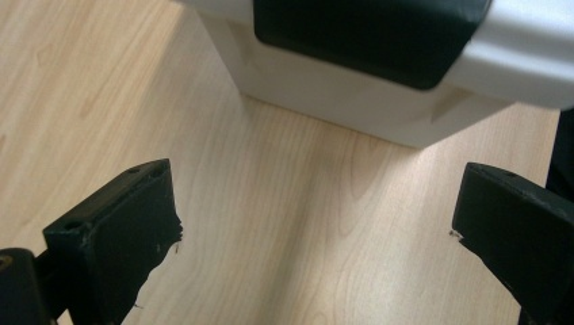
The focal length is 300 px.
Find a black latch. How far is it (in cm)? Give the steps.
Position in the image: (368, 34)
Edge pixels: (268, 45), (465, 45)
Size in pixels = 465 - 268 = 197 px
Actual size ≈ 6.3 cm
Distance = focal length * actual size / size in pixels = 300 * 6.3 / 197 = 9.6 cm
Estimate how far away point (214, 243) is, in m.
0.213
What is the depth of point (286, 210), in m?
0.214
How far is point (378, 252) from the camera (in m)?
0.205
